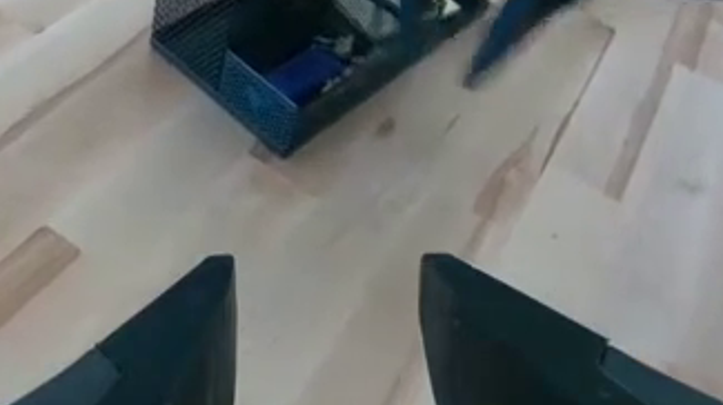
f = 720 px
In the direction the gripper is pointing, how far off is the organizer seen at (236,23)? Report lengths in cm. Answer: 28.2
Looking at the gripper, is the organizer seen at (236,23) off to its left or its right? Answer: left
